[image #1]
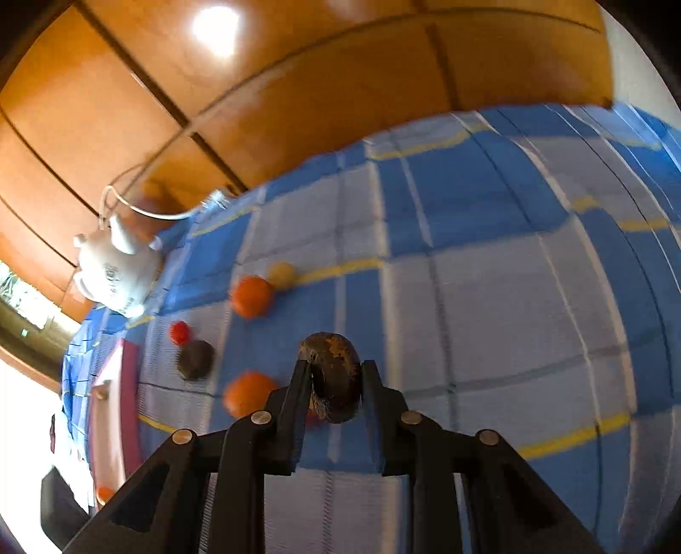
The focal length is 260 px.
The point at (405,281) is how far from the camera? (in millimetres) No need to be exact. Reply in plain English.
The distance between the lens and the point at (405,281) is 192 mm.
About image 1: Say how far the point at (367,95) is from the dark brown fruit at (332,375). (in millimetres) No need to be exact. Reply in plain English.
The actual distance between the point at (367,95) and the dark brown fruit at (332,375) is close to 363 mm.
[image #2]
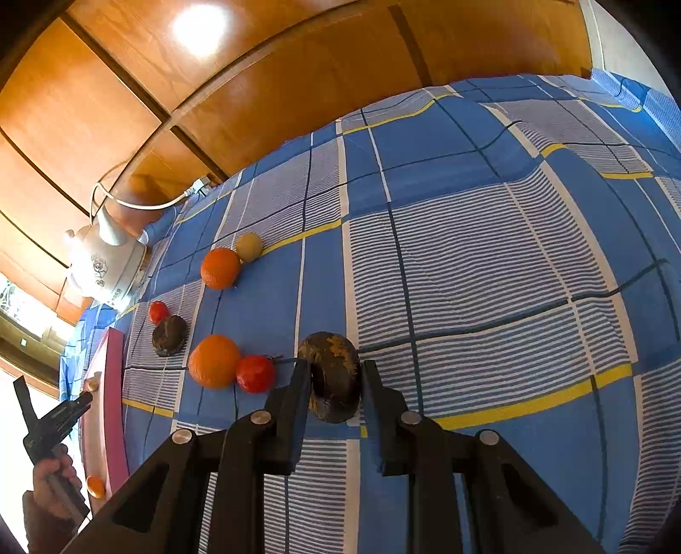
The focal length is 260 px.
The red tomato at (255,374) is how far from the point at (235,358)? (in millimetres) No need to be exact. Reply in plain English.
Going straight from the point at (235,358) to the red tomato at (255,374) covers 25 mm.
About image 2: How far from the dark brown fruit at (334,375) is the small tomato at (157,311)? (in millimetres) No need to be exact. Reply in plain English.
A straight line from the small tomato at (157,311) to the dark brown fruit at (334,375) would be 250 mm long.
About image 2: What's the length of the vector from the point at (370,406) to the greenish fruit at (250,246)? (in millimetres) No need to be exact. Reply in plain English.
A straight line from the point at (370,406) to the greenish fruit at (250,246) would be 186 mm long.
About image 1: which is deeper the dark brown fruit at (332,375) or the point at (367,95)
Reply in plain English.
Of the pair the dark brown fruit at (332,375) and the point at (367,95), the one farther out is the point at (367,95).
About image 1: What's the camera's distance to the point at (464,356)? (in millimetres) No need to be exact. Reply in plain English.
The camera depth at the point at (464,356) is 147 mm.
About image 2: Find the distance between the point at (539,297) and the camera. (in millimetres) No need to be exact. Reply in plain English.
The range from the camera to the point at (539,297) is 111 mm.
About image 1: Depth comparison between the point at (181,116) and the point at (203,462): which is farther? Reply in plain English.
When the point at (181,116) and the point at (203,462) are compared by camera distance, the farther is the point at (181,116).
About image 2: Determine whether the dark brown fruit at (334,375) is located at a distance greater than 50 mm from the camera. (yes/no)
yes
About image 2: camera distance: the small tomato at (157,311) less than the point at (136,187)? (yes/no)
yes
